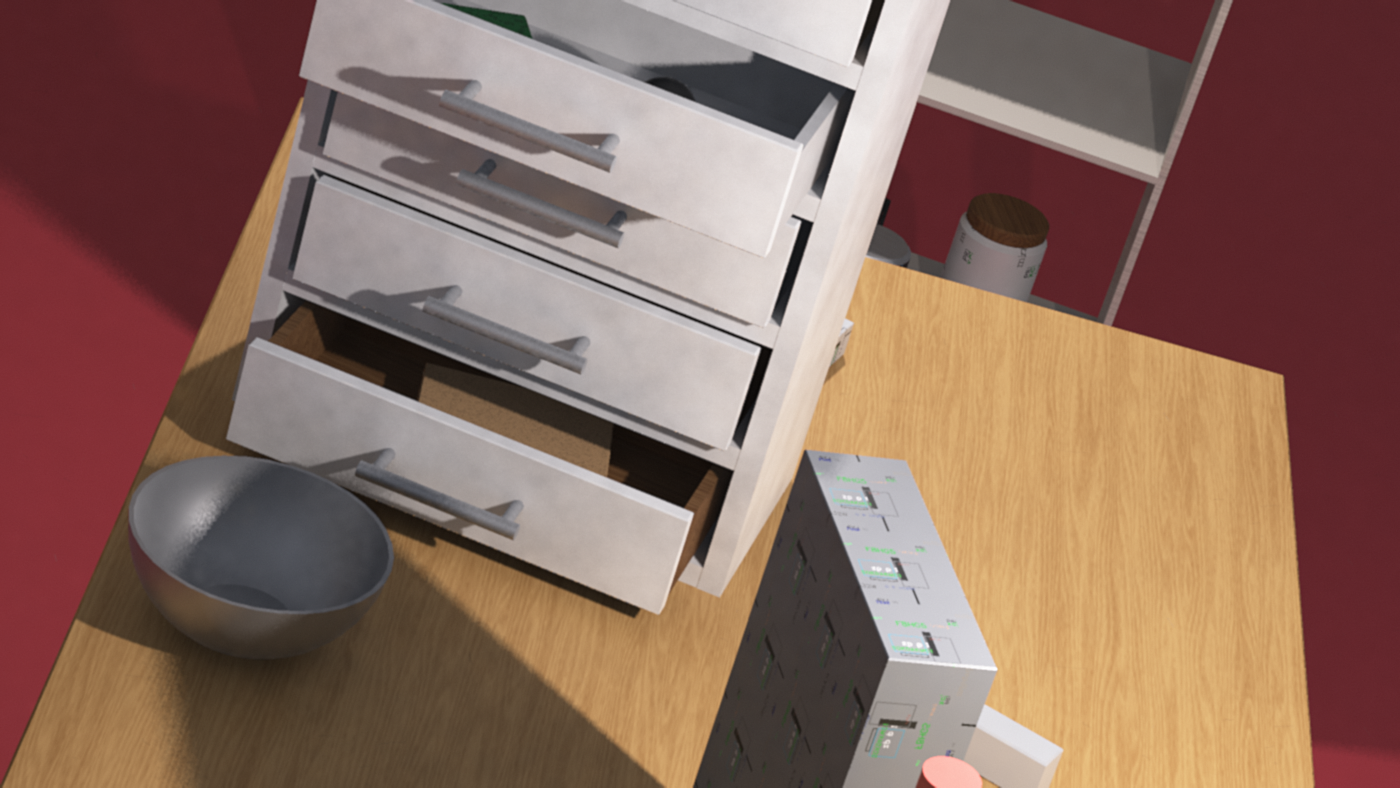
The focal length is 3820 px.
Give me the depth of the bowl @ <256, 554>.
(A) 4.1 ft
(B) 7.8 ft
B
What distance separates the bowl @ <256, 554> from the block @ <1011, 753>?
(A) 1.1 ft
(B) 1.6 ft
B
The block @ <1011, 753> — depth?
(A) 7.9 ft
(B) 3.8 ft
A
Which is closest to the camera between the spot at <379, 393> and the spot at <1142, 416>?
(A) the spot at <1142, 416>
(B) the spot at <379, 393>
B
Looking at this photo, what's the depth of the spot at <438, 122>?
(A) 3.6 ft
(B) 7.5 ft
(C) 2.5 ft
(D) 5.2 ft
B
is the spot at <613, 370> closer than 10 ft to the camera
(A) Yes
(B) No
A
